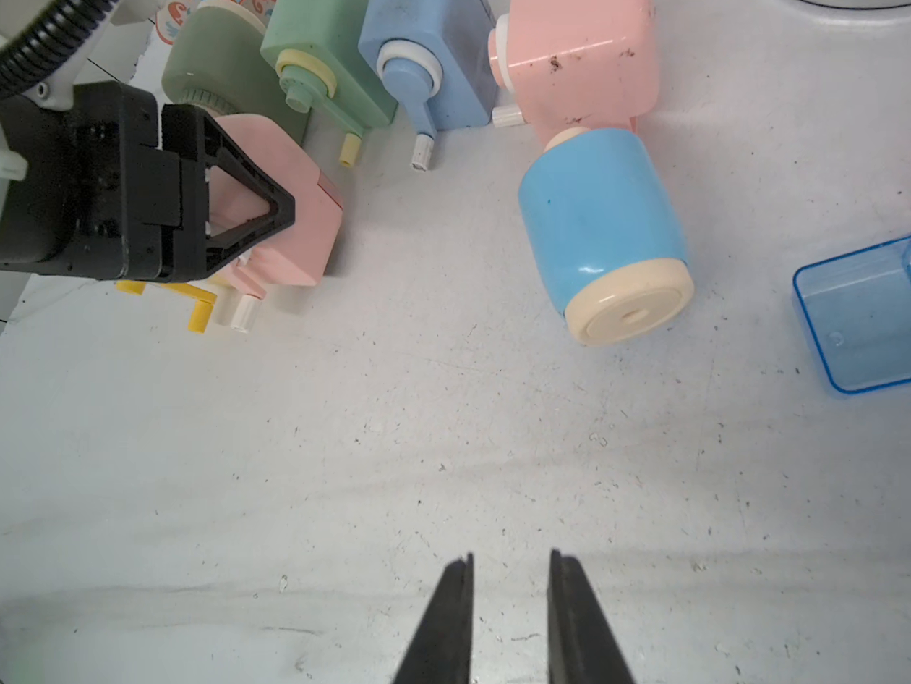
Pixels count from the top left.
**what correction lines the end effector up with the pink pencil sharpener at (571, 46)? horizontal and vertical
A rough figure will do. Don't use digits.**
two centimetres to the right / nine centimetres up

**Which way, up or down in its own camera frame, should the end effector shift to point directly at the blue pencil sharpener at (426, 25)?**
up

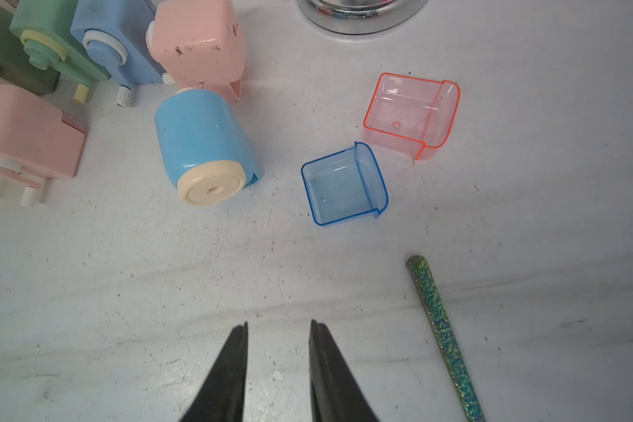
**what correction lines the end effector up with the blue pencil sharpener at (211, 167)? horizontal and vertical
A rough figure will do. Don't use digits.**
five centimetres to the left / three centimetres up

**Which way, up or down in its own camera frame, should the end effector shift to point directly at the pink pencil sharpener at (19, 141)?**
up

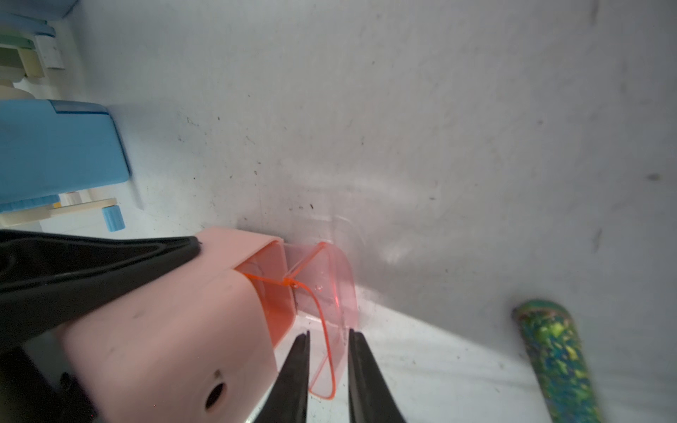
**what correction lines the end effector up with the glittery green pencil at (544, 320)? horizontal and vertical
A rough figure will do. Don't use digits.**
seven centimetres to the right / three centimetres up

